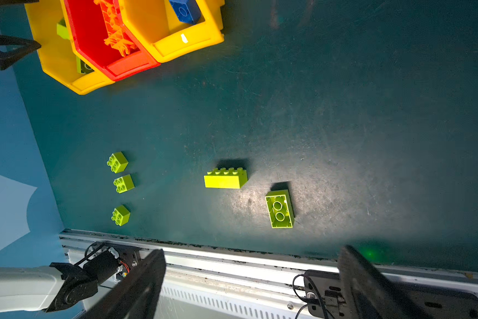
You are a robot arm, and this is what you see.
> Suppose scene points in front of the lens get negative z values. Which object's z is the minimum of the two, the small lime brick near <123, 183> or the lime green lego near <277, 197>?
the small lime brick
> A hand reaching in from which edge of the photo is less likely to knock the small lime brick near <123, 183>, left or right?
right
> Sweeping your eyes across this photo in one direction, from which side, right or left, should you start so that the small lime brick near <123, 183> is seen before the lime green lego near <277, 197>?
left
> Would it be a mistake to say the small lime brick near <123, 183> is farther from the camera than the lime green lego near <277, 197>?
no
